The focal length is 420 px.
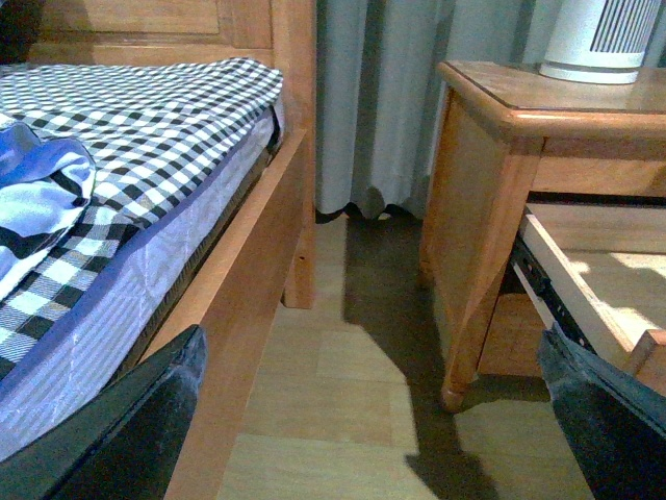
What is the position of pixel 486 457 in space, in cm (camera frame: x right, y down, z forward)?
(22.4, 29.4, 60.1)

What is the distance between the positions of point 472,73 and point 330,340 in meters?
0.52

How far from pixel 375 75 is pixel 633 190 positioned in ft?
2.35

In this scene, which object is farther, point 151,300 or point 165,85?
point 165,85

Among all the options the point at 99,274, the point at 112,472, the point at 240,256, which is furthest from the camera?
the point at 240,256

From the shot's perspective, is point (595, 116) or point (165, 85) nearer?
point (595, 116)

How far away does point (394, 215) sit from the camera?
1.31 meters

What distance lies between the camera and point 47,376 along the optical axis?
6.96 inches

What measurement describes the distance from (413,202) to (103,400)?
1175 mm

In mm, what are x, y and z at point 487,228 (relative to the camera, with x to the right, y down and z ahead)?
(183, -32, 490)

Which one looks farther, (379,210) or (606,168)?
(379,210)

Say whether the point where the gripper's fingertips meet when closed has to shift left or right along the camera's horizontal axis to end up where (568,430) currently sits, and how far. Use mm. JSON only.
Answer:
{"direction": "right", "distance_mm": 42}

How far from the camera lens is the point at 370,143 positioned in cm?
111.7

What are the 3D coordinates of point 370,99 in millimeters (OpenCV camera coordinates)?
(98, -398, 1054)

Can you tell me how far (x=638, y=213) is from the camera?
1.524ft

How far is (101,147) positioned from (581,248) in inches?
19.68

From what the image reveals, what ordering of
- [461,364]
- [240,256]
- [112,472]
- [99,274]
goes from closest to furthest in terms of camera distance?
[112,472], [99,274], [240,256], [461,364]

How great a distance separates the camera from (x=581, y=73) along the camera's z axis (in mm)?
568

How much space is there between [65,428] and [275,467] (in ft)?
1.92

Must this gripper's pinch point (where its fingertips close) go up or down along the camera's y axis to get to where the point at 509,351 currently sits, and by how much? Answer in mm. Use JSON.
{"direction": "down", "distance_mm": 115}

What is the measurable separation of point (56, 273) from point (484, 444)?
24.54 inches

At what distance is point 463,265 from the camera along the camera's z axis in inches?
22.46

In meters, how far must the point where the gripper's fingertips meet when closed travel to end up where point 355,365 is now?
0.67

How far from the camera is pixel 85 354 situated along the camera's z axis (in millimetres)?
196

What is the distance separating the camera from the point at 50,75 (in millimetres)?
565

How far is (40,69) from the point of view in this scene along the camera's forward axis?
2.014ft

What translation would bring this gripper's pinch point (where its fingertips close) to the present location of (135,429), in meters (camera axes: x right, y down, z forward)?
(-0.043, 0.009, -0.030)
